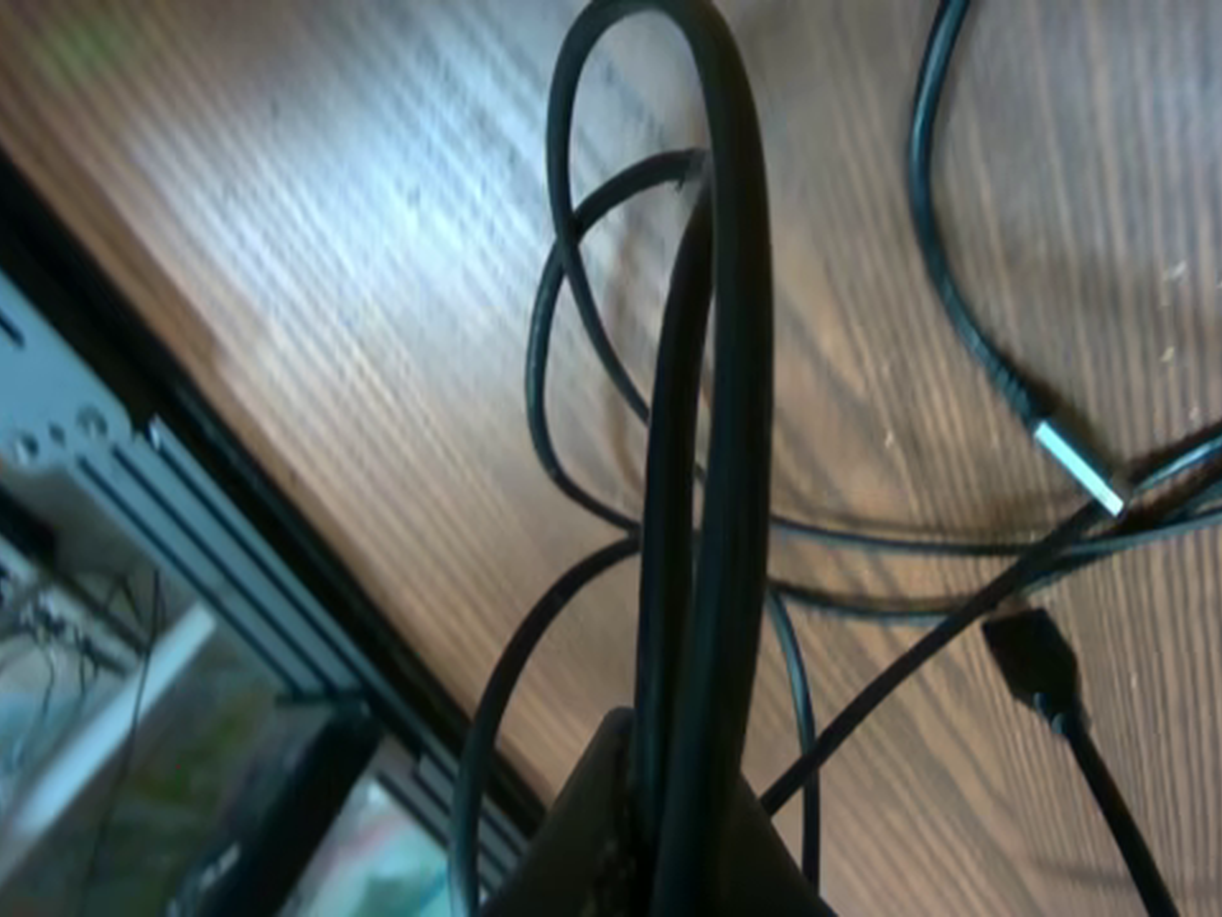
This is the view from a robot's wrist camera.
1. What's the black plug at x=1034, y=658's width?
2.0 cm
2. What's the range from the camera to the black plug at x=1034, y=658?
A) 14.0 cm B) 23.5 cm
B
3. Whats the length of the black plug at x=1034, y=658
A) 3.5 cm B) 1.7 cm
A
